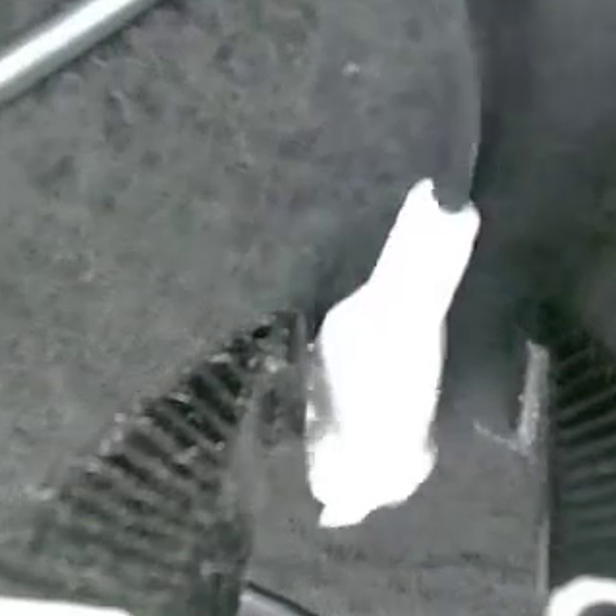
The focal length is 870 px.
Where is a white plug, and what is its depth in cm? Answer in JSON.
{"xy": [383, 336], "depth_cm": 11.4}
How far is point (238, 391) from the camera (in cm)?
11.0
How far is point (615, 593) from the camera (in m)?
0.078
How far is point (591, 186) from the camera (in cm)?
10.4
